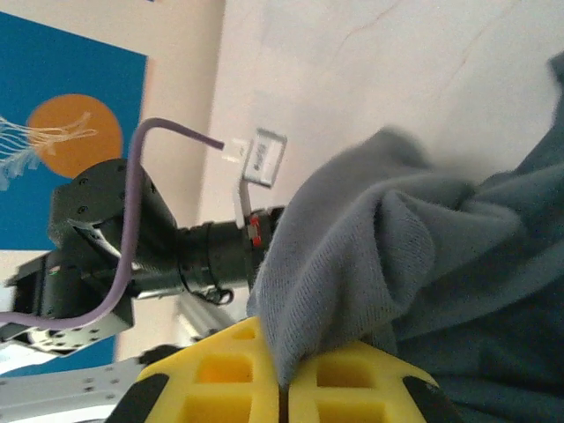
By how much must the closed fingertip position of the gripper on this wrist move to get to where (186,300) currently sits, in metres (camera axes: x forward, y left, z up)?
(0.675, 0.210, -0.165)

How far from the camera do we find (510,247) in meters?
0.195

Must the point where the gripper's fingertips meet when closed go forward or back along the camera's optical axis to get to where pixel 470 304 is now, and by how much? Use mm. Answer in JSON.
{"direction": "forward", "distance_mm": 104}

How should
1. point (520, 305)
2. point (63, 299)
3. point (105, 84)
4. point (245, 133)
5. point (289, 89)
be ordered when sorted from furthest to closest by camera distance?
point (105, 84), point (245, 133), point (289, 89), point (63, 299), point (520, 305)

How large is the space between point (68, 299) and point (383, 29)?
0.368 meters

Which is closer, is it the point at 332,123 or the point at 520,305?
the point at 520,305

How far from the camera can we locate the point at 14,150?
0.611 m

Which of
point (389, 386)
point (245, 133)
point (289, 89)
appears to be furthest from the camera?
point (245, 133)

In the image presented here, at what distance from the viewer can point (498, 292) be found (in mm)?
197

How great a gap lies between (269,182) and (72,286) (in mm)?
166

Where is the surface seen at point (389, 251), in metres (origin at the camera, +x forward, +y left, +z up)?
(0.077, -0.024, -0.009)

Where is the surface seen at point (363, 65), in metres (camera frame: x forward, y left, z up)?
(0.363, -0.088, 0.154)

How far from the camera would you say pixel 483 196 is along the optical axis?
0.695ft

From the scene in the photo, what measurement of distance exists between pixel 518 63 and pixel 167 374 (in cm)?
28.7

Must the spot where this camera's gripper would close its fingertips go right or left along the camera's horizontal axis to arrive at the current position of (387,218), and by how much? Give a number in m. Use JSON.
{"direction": "right", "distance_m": 0.023}

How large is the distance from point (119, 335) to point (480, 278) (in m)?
0.767

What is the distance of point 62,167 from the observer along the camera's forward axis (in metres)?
0.652

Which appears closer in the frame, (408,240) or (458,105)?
(408,240)

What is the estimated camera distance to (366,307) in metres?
0.072

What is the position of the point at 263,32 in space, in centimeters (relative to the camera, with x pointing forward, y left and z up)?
(55.8, 2.8, 29.1)

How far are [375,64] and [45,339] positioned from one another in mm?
377

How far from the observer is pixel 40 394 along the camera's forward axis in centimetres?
38.2

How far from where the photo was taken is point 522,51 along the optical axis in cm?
23.6

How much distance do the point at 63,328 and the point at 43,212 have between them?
19.88 inches

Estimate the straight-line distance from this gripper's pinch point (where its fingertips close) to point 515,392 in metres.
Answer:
0.181

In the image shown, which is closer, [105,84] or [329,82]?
[329,82]

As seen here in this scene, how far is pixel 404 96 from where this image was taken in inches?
12.46
